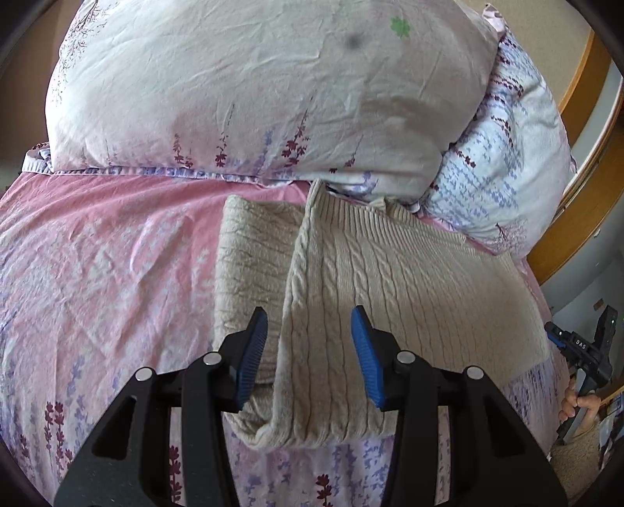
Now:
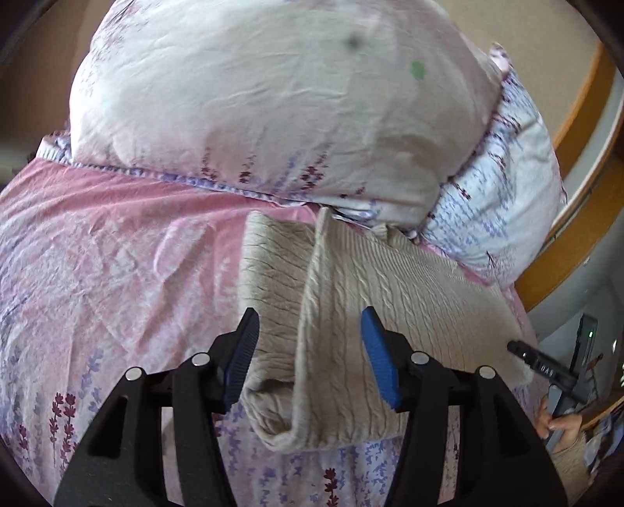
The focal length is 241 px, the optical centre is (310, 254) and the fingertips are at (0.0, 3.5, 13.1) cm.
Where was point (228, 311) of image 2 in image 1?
[205, 307]
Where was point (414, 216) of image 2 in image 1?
[414, 188]
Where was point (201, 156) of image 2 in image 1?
[171, 145]
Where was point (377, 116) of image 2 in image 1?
[358, 78]
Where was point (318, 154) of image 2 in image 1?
[296, 126]
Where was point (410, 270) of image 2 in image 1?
[413, 243]
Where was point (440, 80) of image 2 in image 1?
[427, 36]
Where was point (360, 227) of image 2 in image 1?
[357, 203]
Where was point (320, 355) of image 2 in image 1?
[307, 343]
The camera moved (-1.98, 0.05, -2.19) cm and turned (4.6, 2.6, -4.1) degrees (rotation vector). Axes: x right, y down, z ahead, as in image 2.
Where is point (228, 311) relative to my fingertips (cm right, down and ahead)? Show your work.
In image 1: (205, 307)
Lens distortion: too large to triangulate
Depth by eye ≈ 16.2 cm
Right of the camera ≈ -5.9 cm
Down from the camera ≈ 4.1 cm
Offset = (right, down, depth) - fingertips = (-5.9, 4.1, 16.2) - (0.0, 3.5, 13.1) = (-5.9, 0.6, 3.1) cm
Between the fingers? no
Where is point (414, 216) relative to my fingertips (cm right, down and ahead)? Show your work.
In image 1: (414, 188)
Lens distortion: too large to triangulate
Depth by eye ≈ 30.2 cm
Right of the camera ≈ 14.1 cm
Down from the camera ≈ -5.2 cm
Offset = (right, down, depth) - fingertips = (14.1, -5.2, 30.2) - (0.0, 3.5, 13.1) = (14.1, -8.7, 17.1) cm
Between the fingers? no
